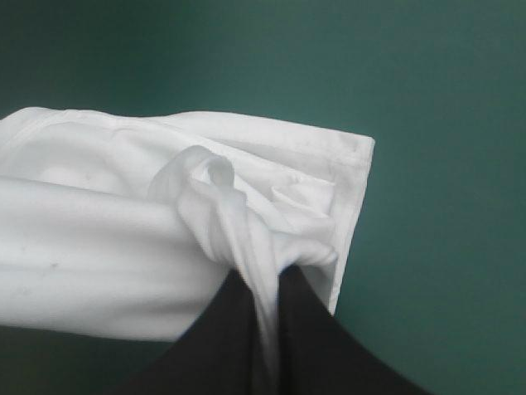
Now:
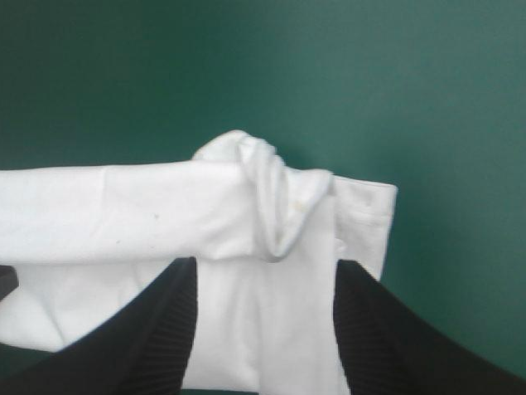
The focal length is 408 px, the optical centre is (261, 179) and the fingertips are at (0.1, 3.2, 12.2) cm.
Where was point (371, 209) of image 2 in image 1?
[356, 154]
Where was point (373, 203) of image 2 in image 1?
[357, 149]
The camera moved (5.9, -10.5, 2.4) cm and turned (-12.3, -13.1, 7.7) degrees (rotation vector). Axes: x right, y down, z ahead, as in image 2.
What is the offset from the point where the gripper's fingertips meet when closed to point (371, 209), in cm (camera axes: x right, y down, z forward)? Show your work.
Same point in image 1: (356, 154)
Lens distortion: small
Without the rotation = (356, 154) rotated by (12.3, 13.1, -7.7) degrees = (457, 36)
Parallax in y = 36 - 209 = -173 px
Pixels from centre = 36 - 179 = -143 px
Depth = (focal length * move down - pixels from centre * move ahead) / parallax = (408 * (-10.5) - (-143) * 2.4) / (-173) = (-4284 - (-343.2)) / (-173) = -3940.8 / (-173) = 22.8 cm
Right of the camera = (x - centre x) * depth / focal length = (371 - 261) * 22.8 / 408 = 6.1 cm
Down from the camera = (y - centre y) * depth / focal length = (209 - 179) * 22.8 / 408 = 1.7 cm
Offset = (right, down, depth) - fingertips = (6.1, 1.7, 22.8) - (0.1, 3.2, 12.2) = (6.0, -1.5, 10.6) cm
Between the fingers? no
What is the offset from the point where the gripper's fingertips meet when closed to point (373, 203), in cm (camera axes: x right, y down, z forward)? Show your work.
Same point in image 1: (357, 149)
Lens distortion: small
Without the rotation = (357, 149) rotated by (12.3, 13.1, -7.7) degrees = (458, 30)
Parallax in y = 30 - 203 = -173 px
Pixels from centre = 30 - 179 = -149 px
Depth = (focal length * move down - pixels from centre * move ahead) / parallax = (408 * (-10.5) - (-149) * 2.4) / (-173) = (-4284 - (-357.6)) / (-173) = -3926.4 / (-173) = 22.7 cm
Right of the camera = (x - centre x) * depth / focal length = (373 - 261) * 22.7 / 408 = 6.2 cm
Down from the camera = (y - centre y) * depth / focal length = (203 - 179) * 22.7 / 408 = 1.3 cm
Offset = (right, down, depth) - fingertips = (6.2, 1.3, 22.7) - (0.1, 3.2, 12.2) = (6.1, -1.9, 10.5) cm
Between the fingers? no
